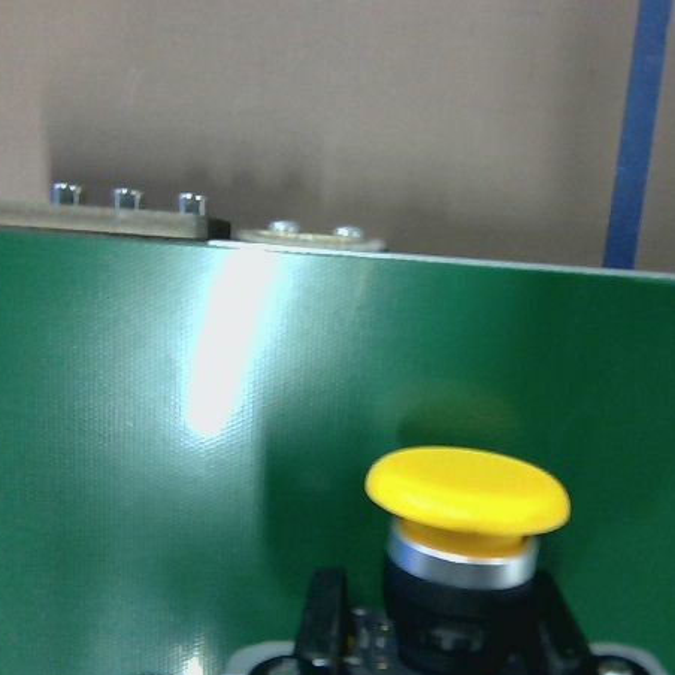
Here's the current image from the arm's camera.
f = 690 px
(1) Give me the fingertip distance to the yellow button at (468, 492).
A. 0.373 meters
B. 0.039 meters
C. 0.083 meters
D. 0.176 meters
Solution: B
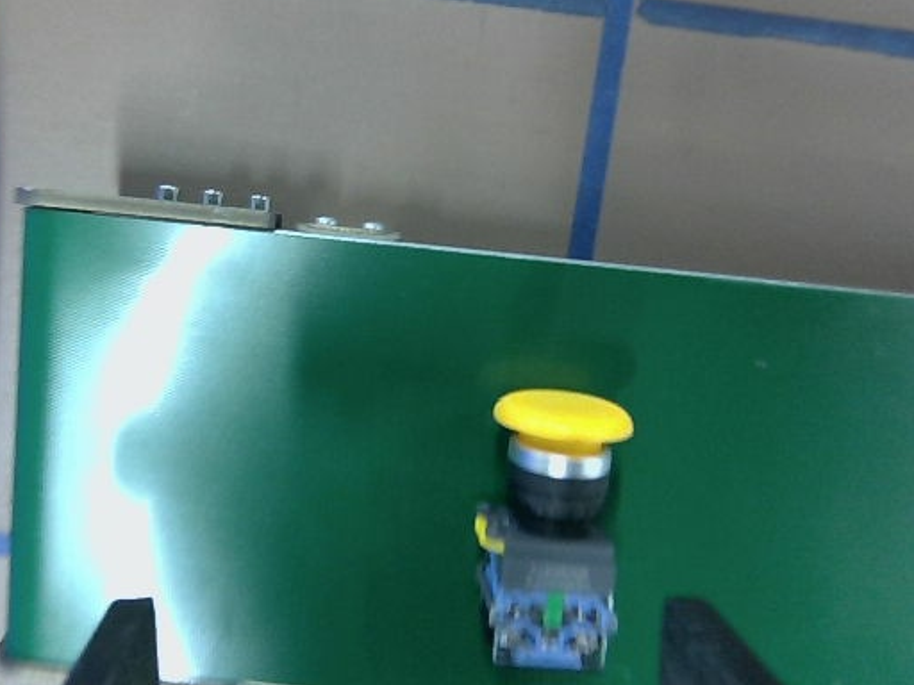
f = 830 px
(2) Give me the fingertip distance to the yellow button at (565, 421).
A. 0.069 meters
B. 0.104 meters
Solution: B
